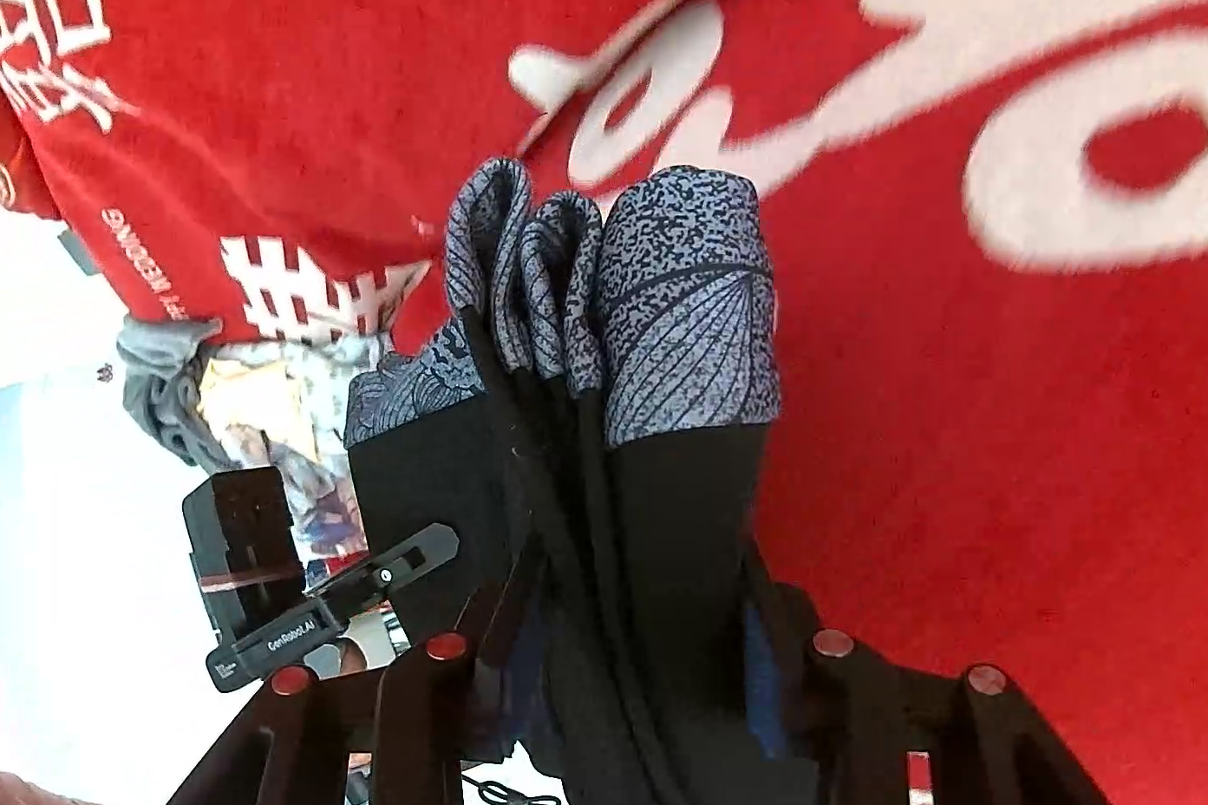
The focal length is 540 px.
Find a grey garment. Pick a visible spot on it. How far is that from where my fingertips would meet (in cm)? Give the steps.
Where the fingertips would meet: pixel (642, 555), depth ≈ 12.9 cm
Grey garment: pixel (684, 281), depth ≈ 10.7 cm
Forward = object depth - fingertip depth = 10.7 - 12.9 = -2.2 cm
Right of the fingertips ≈ 0.9 cm
Down from the fingertips ≈ -6.2 cm
Straight-line distance = sqrt(forward^2 + right^2 + down^2) = sqrt((-2.2)^2 + 0.9^2 + (-6.2)^2) = 6.6 cm
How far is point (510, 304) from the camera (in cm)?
11.3
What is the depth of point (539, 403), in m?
0.116
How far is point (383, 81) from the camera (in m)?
0.249
